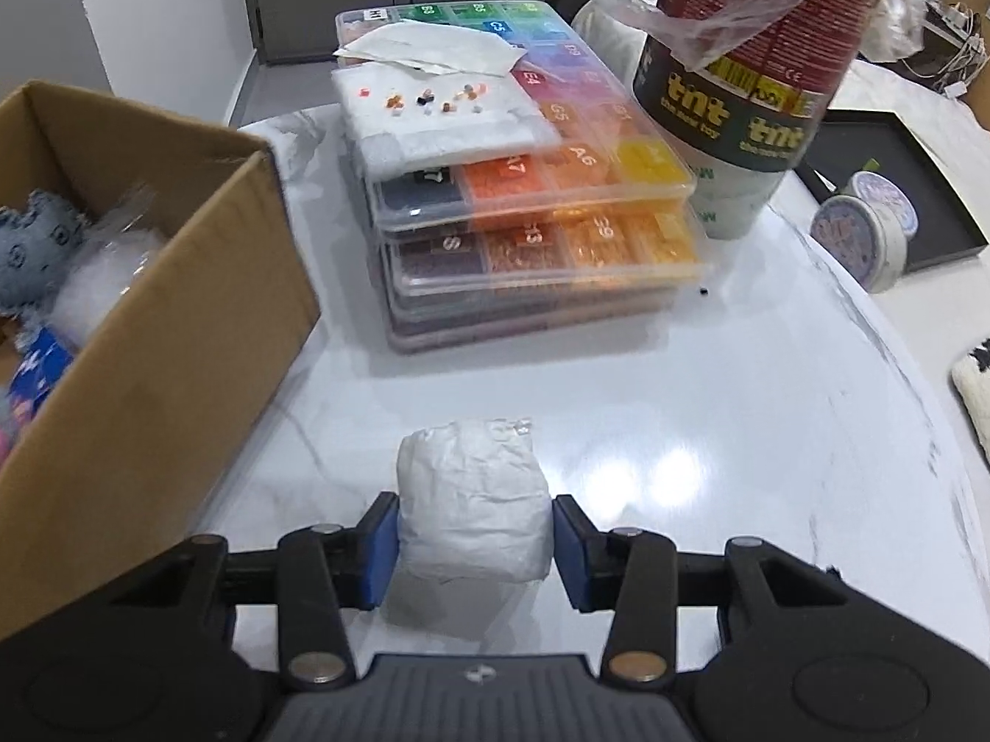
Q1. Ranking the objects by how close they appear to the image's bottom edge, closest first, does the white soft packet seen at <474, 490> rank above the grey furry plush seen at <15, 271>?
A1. Yes.

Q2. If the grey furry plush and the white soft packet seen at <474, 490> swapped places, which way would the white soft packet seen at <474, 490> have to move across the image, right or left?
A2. Left.

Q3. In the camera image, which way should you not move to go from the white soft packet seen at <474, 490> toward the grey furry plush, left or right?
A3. Right.

